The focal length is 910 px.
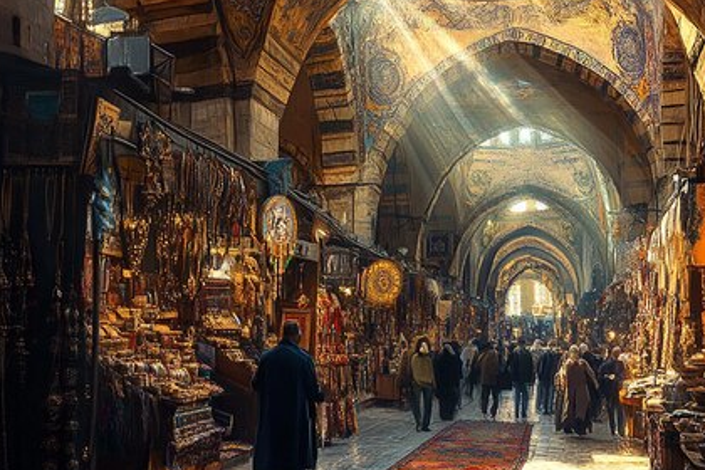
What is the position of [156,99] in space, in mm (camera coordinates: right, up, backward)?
(-1508, 1044, -7138)

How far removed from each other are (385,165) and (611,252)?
902 centimetres

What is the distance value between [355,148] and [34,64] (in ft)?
33.8

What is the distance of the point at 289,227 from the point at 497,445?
349cm

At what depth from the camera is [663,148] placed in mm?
14736

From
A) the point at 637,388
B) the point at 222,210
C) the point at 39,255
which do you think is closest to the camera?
the point at 39,255

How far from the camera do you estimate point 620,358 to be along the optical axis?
12.1 m

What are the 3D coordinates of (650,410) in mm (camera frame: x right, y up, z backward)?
(2685, -1582, -8020)

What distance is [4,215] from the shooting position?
568cm

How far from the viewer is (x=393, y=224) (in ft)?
68.3

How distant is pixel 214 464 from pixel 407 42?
11120 mm

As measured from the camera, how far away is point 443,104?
1969 cm

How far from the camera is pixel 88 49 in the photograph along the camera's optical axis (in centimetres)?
808

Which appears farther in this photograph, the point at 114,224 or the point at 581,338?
the point at 581,338

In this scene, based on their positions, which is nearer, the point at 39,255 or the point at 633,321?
the point at 39,255

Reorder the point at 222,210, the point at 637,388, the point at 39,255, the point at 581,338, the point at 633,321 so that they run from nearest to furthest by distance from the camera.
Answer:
the point at 39,255
the point at 222,210
the point at 637,388
the point at 633,321
the point at 581,338

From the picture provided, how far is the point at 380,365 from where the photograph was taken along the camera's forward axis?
53.0ft

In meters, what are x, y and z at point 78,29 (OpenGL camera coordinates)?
(-2.29, 1.72, -7.78)

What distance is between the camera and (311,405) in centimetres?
624

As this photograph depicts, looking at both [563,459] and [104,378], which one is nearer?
[104,378]

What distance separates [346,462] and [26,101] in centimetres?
452

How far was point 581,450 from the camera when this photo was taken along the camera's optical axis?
966 centimetres

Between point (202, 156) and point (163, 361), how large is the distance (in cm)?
166
